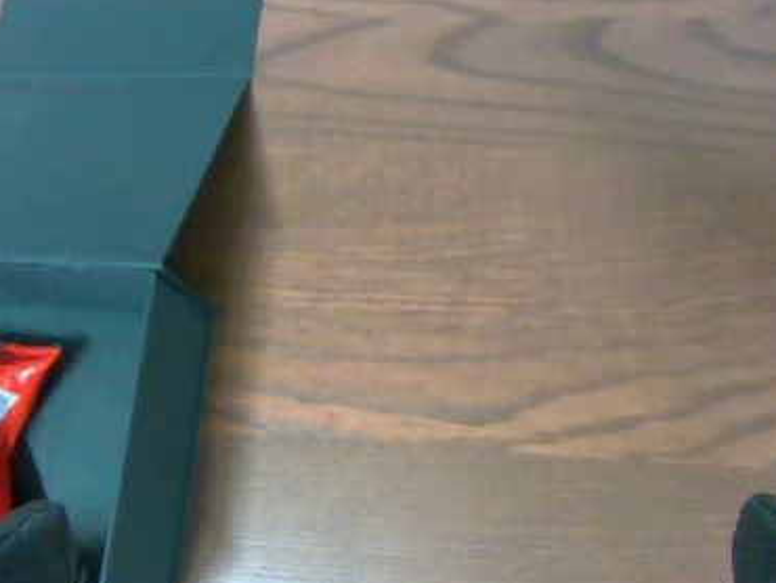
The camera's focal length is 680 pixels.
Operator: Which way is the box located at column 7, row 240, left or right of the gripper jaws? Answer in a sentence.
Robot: The box is positioned to the gripper's left.
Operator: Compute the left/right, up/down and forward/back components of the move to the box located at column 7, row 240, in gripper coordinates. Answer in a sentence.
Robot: Go 20.9 cm left, 5.0 cm down and 27.0 cm forward.
